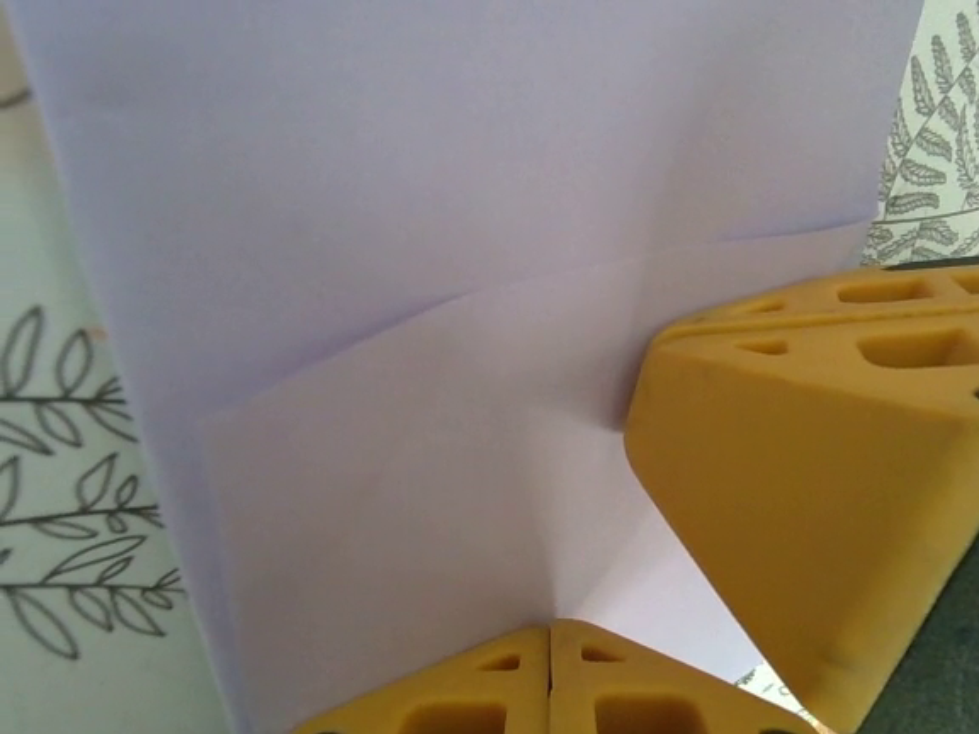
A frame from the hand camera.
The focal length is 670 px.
how far left or right do the fingers have to go to be in line with the paper at (432, 493)
left 0.5 inches
Would you say the end effector should go up or down, in its camera view, to point directly at the paper at (432, 493)?
A: down
B: up
B
